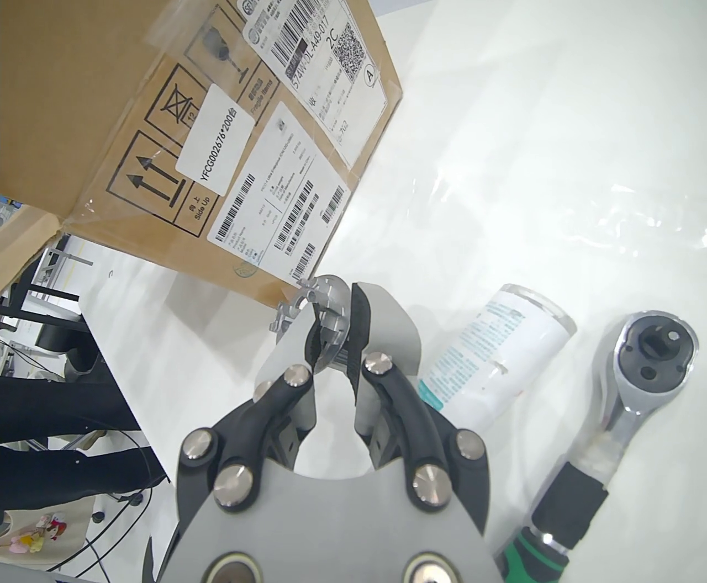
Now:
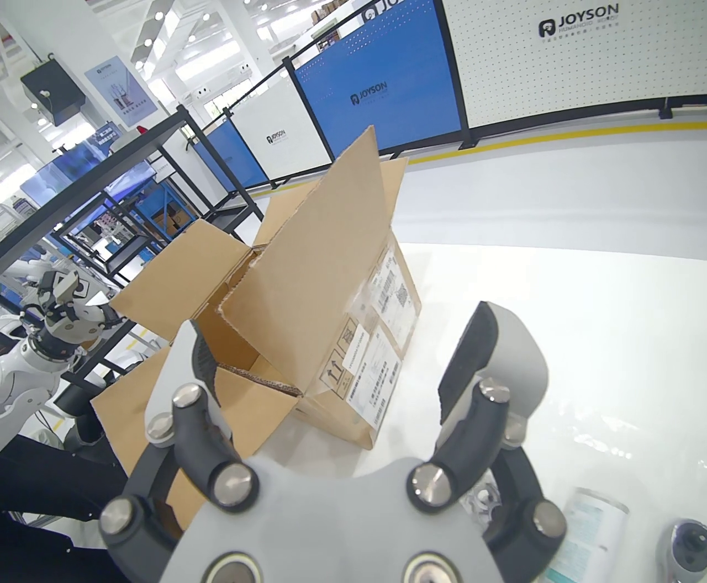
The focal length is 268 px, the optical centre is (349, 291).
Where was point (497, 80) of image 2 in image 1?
out of view
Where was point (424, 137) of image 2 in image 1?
out of view
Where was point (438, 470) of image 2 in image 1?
on the gripper
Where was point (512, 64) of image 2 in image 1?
out of view
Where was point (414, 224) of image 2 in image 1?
hidden
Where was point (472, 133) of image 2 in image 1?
out of view
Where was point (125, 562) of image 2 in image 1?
on the gripper
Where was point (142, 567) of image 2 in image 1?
on the gripper
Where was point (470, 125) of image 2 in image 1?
out of view
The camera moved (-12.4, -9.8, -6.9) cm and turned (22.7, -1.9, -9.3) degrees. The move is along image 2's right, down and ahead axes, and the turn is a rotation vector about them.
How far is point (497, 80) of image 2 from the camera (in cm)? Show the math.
In image 1: out of view, so can't triangulate
Depth ≈ 182.1 cm
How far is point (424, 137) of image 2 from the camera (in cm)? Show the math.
In image 1: out of view, so can't triangulate
Depth ≈ 244.2 cm
